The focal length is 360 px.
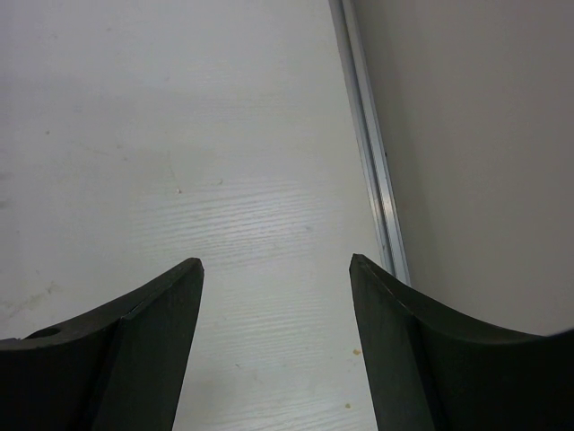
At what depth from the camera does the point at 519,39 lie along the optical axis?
0.806 ft

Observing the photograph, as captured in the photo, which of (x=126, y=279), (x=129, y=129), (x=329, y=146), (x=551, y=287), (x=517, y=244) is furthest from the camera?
(x=329, y=146)

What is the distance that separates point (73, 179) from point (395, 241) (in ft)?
1.007

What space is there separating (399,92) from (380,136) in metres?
0.051

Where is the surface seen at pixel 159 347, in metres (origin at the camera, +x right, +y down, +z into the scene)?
(-0.036, 0.036, 0.099)

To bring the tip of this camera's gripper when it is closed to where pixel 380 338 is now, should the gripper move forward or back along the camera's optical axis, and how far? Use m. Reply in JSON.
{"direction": "back", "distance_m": 0.047}

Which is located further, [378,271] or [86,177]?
[86,177]

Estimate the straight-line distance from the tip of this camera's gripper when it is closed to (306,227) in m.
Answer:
0.183

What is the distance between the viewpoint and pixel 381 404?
0.338 feet

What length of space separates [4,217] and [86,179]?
6.8 cm

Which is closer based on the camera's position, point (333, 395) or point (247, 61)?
point (333, 395)

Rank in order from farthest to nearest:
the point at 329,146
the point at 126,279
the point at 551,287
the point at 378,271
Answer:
the point at 329,146 → the point at 126,279 → the point at 551,287 → the point at 378,271

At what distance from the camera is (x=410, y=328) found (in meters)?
0.077

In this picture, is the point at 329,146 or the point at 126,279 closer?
the point at 126,279

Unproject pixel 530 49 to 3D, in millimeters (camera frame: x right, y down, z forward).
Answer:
(165, -115, 239)

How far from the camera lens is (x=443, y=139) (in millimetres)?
331

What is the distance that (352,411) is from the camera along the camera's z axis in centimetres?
30.3

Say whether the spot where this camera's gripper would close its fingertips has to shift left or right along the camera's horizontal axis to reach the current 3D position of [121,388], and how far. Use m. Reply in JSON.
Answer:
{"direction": "left", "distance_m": 0.031}

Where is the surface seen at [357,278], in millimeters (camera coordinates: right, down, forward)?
(26, 23, 136)

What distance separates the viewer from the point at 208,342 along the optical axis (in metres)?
0.294

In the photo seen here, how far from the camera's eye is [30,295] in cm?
27.7

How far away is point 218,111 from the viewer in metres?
0.339

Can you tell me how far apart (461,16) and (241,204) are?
9.67 inches

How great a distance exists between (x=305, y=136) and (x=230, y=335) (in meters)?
0.197

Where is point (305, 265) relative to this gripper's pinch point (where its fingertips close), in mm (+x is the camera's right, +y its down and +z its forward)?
(20, 24, 173)

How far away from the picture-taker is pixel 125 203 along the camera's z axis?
30.6 centimetres

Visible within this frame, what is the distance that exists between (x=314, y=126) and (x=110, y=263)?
0.225 m
